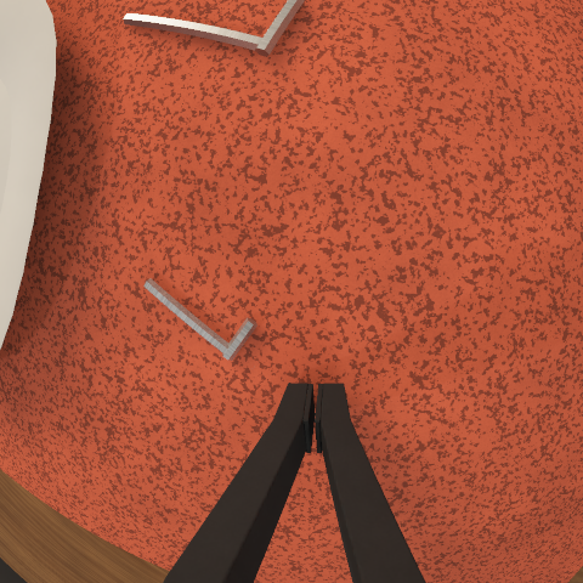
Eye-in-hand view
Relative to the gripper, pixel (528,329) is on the right.
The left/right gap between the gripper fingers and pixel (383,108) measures 24 millimetres right.
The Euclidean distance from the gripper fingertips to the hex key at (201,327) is 50 millimetres.
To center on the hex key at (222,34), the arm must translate left.
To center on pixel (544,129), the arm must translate right.
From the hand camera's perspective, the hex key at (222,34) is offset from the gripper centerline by 138 millimetres up.
